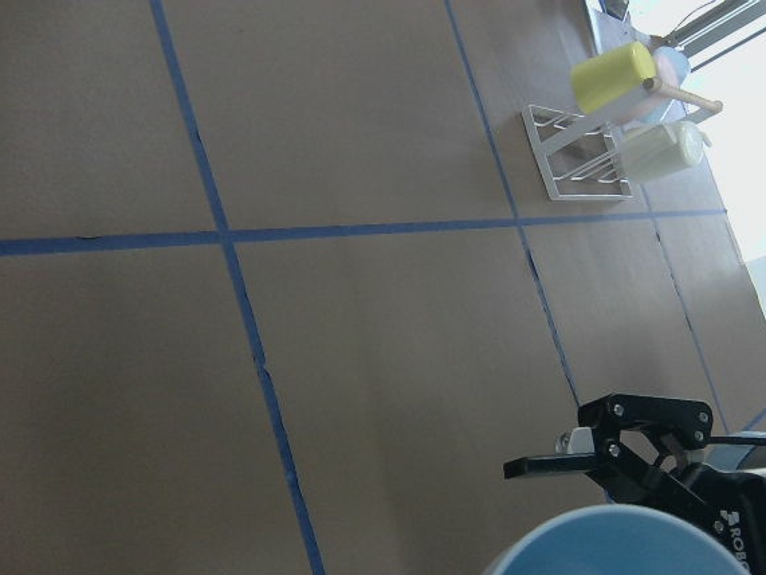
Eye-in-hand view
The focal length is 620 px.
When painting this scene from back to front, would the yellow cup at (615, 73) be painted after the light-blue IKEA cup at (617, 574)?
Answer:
no
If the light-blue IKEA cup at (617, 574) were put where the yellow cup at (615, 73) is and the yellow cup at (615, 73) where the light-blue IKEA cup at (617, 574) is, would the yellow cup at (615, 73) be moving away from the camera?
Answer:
no
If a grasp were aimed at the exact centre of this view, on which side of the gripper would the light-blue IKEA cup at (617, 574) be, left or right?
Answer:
right
